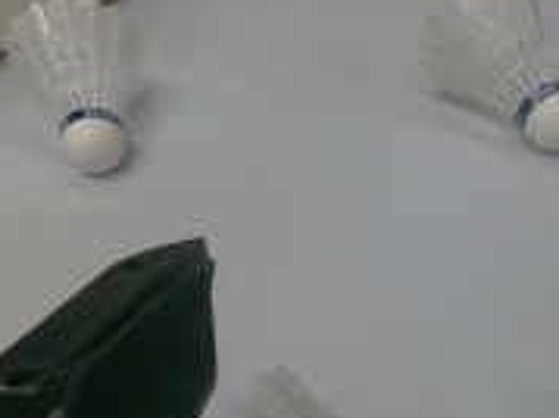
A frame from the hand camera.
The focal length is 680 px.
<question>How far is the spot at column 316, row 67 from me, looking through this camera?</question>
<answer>About 38.4 centimeters.</answer>
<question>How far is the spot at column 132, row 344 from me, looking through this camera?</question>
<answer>About 7.7 centimeters.</answer>
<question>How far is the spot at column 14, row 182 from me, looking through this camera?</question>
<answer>About 35.0 centimeters.</answer>
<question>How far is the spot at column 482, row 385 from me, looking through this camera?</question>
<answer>About 20.5 centimeters.</answer>
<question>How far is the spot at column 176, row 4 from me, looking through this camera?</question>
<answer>About 48.3 centimeters.</answer>
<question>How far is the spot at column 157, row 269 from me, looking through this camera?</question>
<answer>About 8.8 centimeters.</answer>
